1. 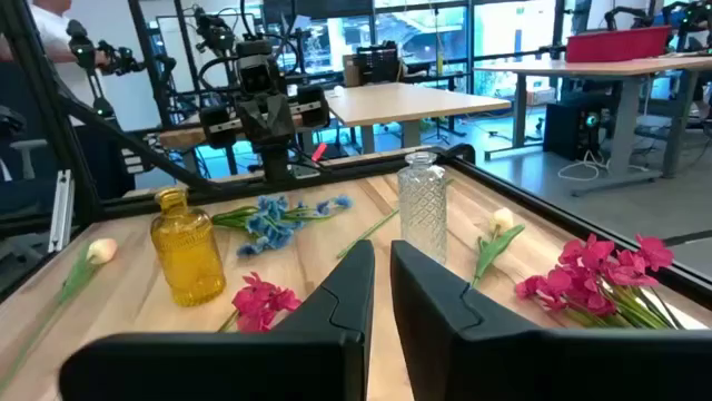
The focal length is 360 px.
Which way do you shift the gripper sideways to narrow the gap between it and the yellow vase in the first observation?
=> left
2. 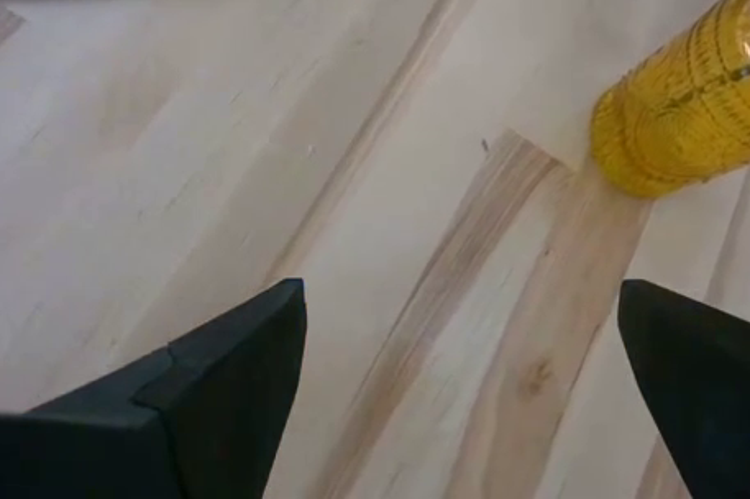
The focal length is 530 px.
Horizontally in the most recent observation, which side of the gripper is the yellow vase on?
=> right
